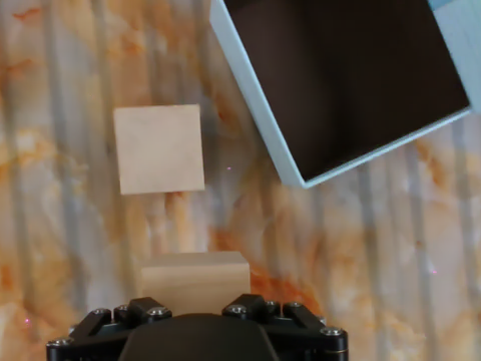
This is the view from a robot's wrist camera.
Q1. Judging by the image, how wide do you think the block at (159, 148) is?
A1. 5.7 cm

Q2. In this picture, how far from the camera is the box at (349, 75)?
A2. 30.6 cm

